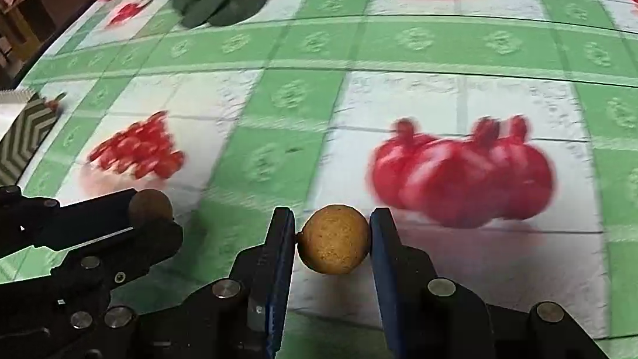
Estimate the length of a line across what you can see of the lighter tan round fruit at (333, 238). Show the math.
Real size ≈ 2.3 cm
Edge pixels: (333, 204), (333, 275)
Apparent size = 275 - 204 = 71 px
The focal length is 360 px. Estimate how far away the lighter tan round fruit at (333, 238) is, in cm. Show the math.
Distance = focal length · real size / apparent size = 360 · 2.3 / 71 = 11.7 cm
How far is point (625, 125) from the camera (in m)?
0.145
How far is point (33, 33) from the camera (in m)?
1.549
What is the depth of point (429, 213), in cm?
14.8
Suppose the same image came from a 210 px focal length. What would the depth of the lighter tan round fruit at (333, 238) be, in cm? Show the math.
Distance = focal length · real size / apparent size = 210 · 2.3 / 71 = 6.8 cm
